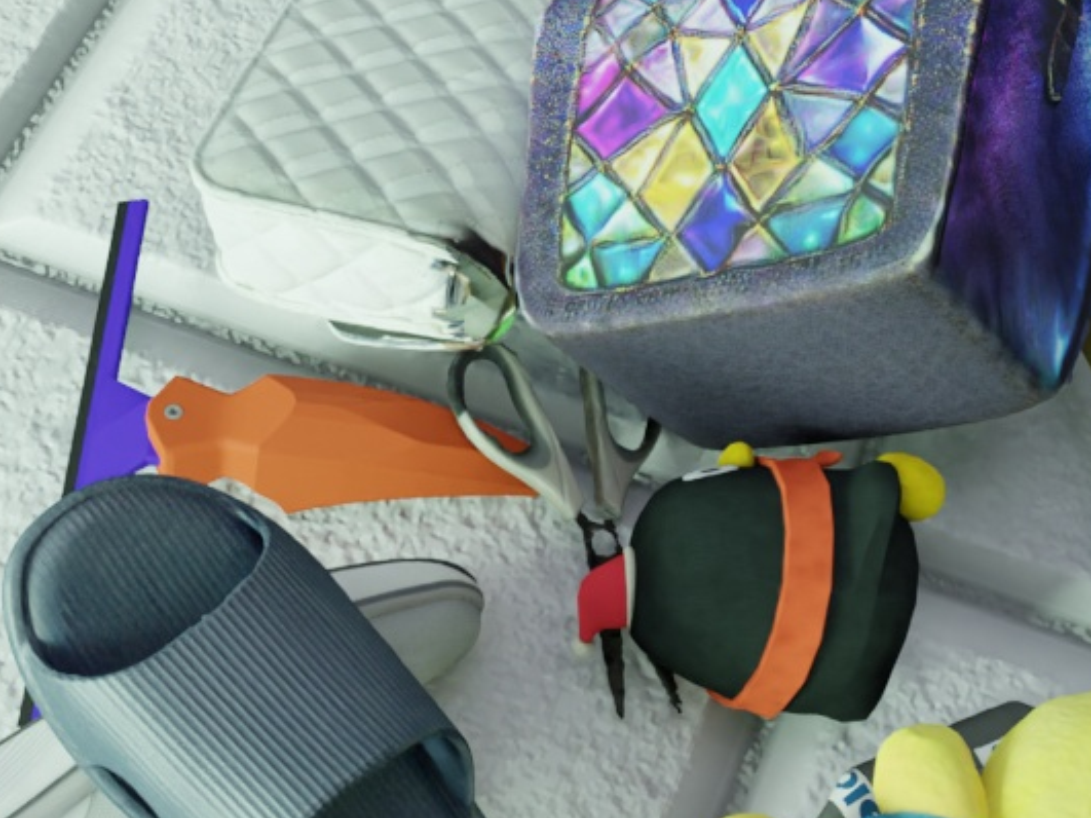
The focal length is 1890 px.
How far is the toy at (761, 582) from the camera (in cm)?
68.7
